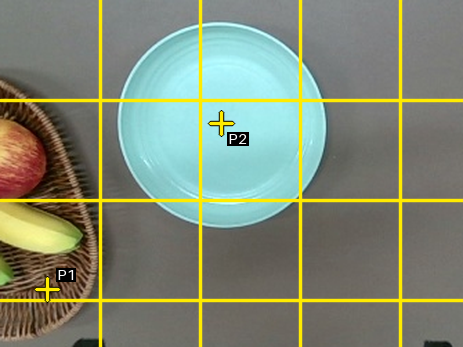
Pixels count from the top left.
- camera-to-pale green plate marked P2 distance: 53.0 centimetres.
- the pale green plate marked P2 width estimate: 19.9 centimetres.
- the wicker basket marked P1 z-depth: 55.1 centimetres.
